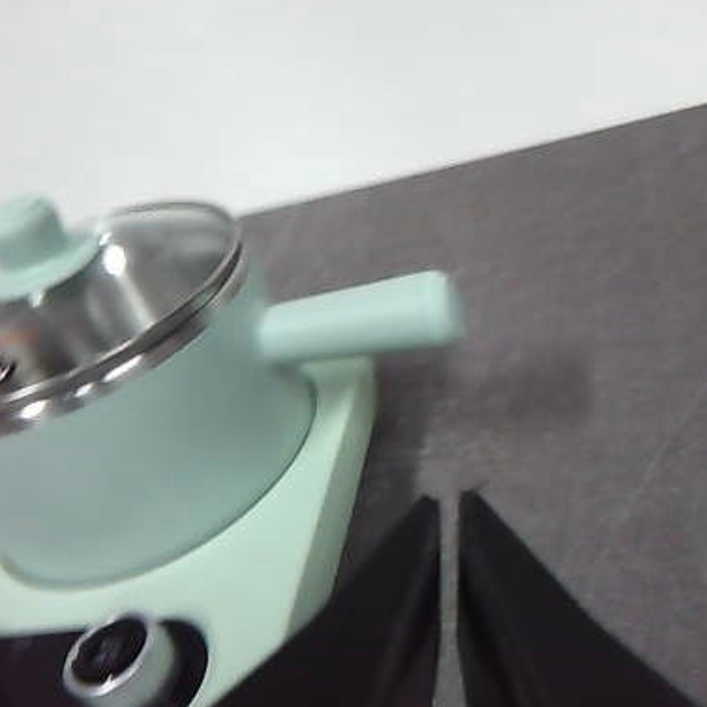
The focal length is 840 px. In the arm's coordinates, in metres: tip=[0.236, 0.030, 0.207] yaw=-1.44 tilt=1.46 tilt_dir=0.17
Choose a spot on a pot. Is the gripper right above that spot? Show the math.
Pot: pixel (57, 314)
Going straight down, the gripper lands: below the picture
Error right in the picture ≈ -0.160 m
Error up in the picture ≈ 0.189 m
Picture right, in the arm's axes = (cos(yaw), sin(yaw)) = (cos(-1.44), sin(-1.44)) = (0.130, -0.991)
Picture up, in the arm's axes = (-sin(yaw), cos(yaw)) = (0.991, 0.130)
Move = error right × picture right + error up × picture up = -0.160 × (0.130, -0.991) + 0.189 × (0.991, 0.130) = (0.166, 0.183) m
New position = tip + move = (0.236, 0.030) + (0.166, 0.183) = (0.402, 0.213) m
Length of the move = √(0.166² + 0.183²) = 0.247 m
Lined up (within 0.02 m)? 0.247 ≥ 0.02, so no
